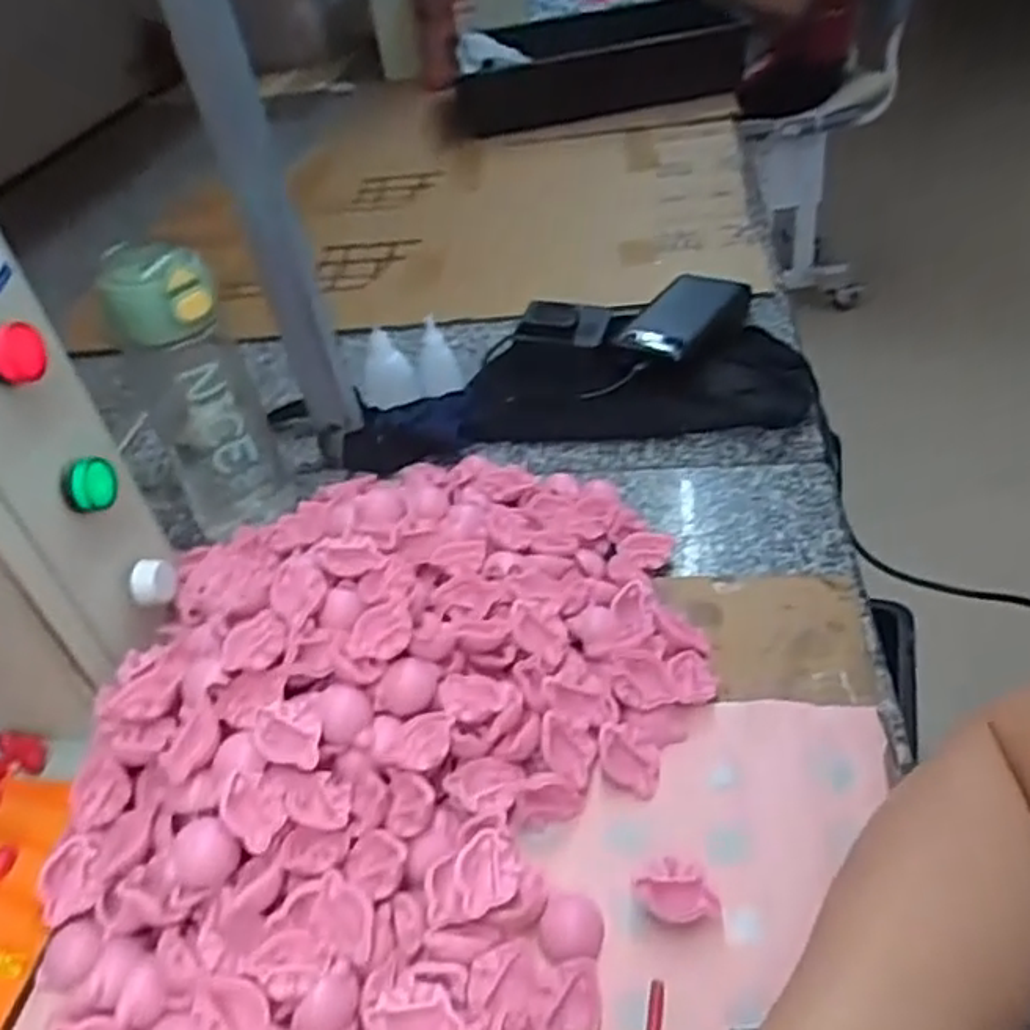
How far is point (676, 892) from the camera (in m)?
0.38
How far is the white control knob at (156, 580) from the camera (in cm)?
50.6
